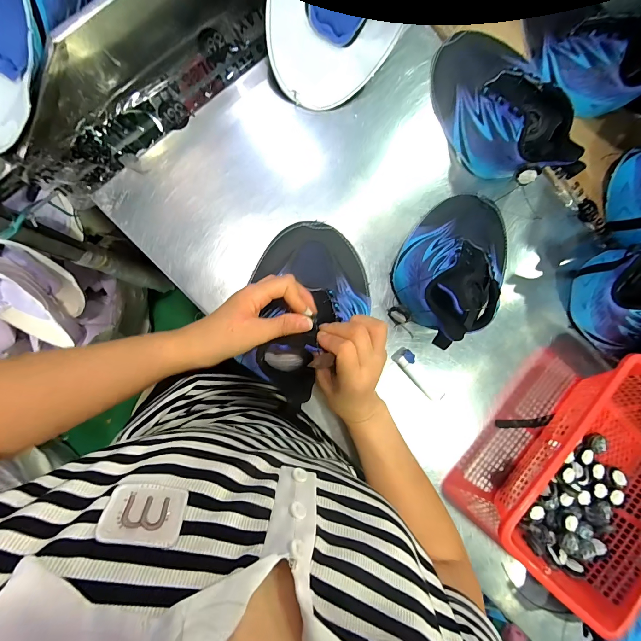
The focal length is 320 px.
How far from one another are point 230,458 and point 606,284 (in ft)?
1.646

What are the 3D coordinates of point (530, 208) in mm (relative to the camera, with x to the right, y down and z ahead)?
(302, -161, 460)

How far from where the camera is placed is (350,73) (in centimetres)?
40.6

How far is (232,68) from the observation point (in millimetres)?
401

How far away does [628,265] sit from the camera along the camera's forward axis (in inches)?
15.58

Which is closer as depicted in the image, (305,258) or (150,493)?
(150,493)

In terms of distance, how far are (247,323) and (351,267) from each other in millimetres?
177

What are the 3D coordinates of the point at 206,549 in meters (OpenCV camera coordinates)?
(-0.063, 0.128, 0.177)

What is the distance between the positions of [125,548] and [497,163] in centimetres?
53.6

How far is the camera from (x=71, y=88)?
33.9 cm

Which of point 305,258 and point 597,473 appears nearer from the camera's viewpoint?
point 305,258

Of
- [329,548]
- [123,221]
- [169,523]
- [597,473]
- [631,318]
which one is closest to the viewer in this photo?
[169,523]

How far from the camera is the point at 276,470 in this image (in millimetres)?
236

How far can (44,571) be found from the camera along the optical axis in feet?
0.456

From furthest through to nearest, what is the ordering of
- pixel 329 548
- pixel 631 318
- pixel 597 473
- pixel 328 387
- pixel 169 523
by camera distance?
1. pixel 597 473
2. pixel 631 318
3. pixel 328 387
4. pixel 329 548
5. pixel 169 523

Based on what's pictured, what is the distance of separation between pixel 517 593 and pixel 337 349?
1.582 feet

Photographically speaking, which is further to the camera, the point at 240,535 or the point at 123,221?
the point at 123,221

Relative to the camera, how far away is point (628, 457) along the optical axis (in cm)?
48.5

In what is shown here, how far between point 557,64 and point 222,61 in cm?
45.7

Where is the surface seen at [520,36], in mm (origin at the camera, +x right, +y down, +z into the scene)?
(286, -406, 456)

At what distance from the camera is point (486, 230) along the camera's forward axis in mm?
447

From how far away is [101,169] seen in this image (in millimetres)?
390

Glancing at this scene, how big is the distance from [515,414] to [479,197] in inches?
12.28
